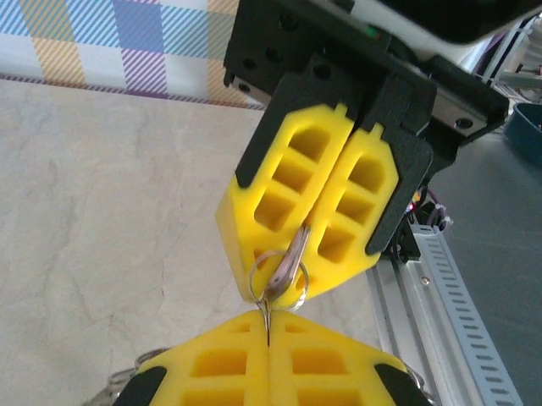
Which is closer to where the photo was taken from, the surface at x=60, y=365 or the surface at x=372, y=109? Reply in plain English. The surface at x=372, y=109.
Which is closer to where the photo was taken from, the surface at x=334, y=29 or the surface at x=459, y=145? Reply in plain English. The surface at x=334, y=29.
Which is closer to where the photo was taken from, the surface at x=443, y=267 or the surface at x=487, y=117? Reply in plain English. The surface at x=487, y=117.
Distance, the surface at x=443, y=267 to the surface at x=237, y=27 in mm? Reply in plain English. Roughly 428 mm in a straight line.
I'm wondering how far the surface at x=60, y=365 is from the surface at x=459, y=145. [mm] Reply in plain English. I get 354 mm.
